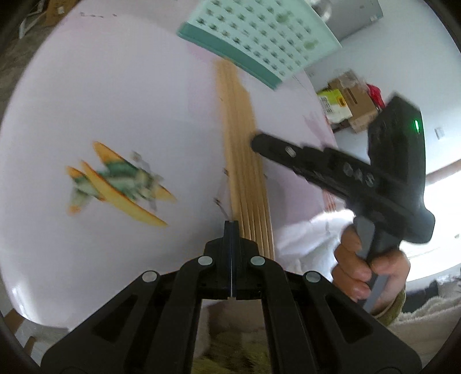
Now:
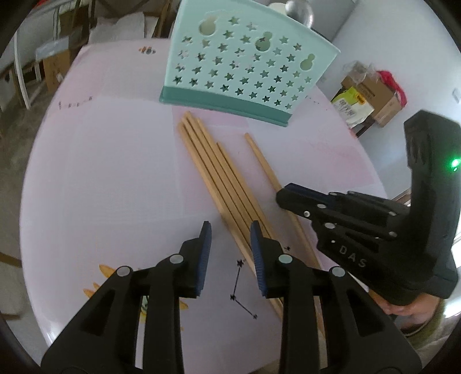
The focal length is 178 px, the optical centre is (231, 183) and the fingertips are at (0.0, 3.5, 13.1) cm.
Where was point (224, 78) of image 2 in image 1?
[240, 33]
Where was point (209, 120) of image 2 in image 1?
[216, 61]
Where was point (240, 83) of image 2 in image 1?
[250, 41]
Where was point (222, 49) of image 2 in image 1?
[248, 10]
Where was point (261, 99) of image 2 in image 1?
[262, 60]
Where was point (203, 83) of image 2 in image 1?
[221, 31]
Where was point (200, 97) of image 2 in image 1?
[213, 42]
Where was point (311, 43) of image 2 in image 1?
[320, 31]
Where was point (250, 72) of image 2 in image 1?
[262, 36]
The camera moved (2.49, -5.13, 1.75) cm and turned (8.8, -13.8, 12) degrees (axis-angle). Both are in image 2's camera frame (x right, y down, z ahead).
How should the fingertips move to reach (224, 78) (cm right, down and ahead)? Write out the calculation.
Match in image 1: (240, 33)
Lens distortion: too large to triangulate
Estimated depth ≈ 17.9 cm
Right of the camera ≈ -0.8 cm
Down from the camera ≈ -12.1 cm
Offset = (right, down, depth) − fingertips = (-0.8, -12.1, 17.9) − (0.0, 3.5, 13.1) = (-0.8, -15.6, 4.8) cm
Would the fingertips close on that exact spot? no
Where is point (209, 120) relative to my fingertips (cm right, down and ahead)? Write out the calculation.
Match in image 1: (216, 61)
Lens distortion: too large to triangulate
Estimated depth ≈ 19.7 cm
Right of the camera ≈ -2.6 cm
Down from the camera ≈ -7.4 cm
Offset = (right, down, depth) − fingertips = (-2.6, -7.4, 19.7) − (0.0, 3.5, 13.1) = (-2.6, -10.9, 6.6) cm
Would the fingertips close on that exact spot? no
